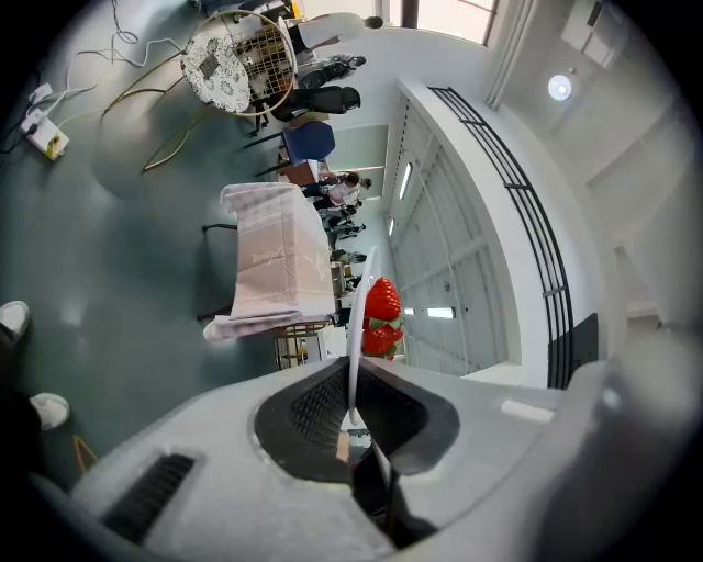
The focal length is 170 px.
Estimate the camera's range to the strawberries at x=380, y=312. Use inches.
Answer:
5.1 inches
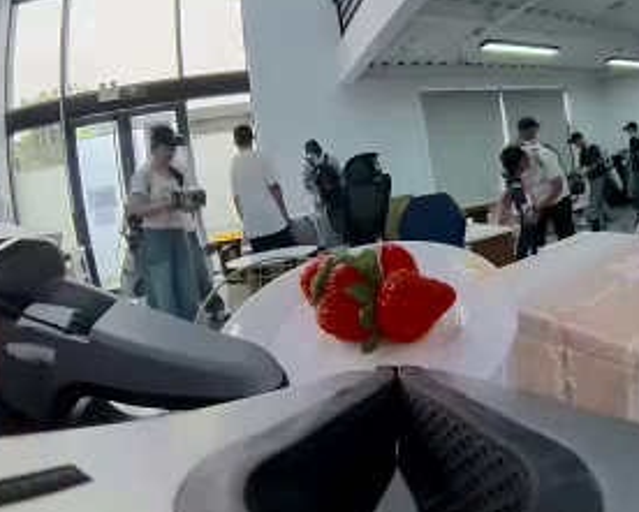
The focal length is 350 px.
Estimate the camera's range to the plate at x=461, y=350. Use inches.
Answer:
6.0 inches
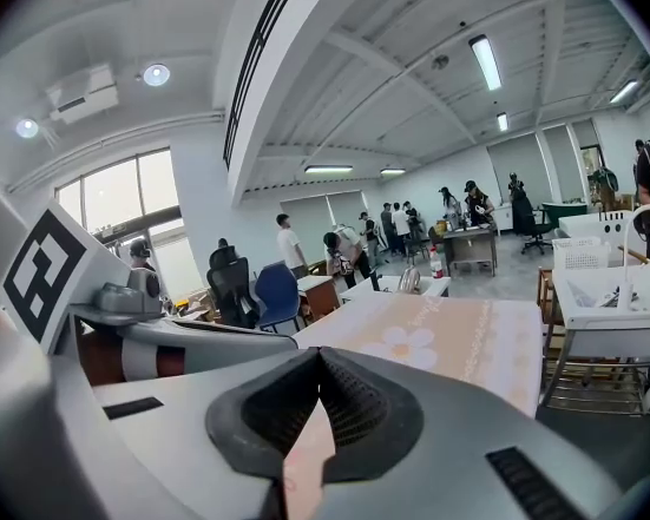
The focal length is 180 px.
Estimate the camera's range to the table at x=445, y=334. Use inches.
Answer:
14.2 inches
